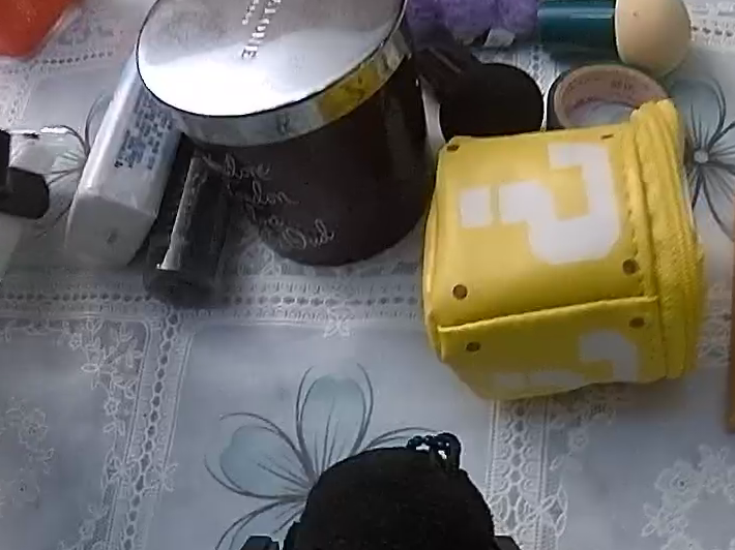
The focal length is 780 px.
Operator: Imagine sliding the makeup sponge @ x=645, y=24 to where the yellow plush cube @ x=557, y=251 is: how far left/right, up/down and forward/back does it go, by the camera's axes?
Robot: Left by 2.2 inches, then down by 4.1 inches, then back by 2.8 inches.
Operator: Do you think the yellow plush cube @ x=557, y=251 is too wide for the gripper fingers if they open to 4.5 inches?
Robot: No.
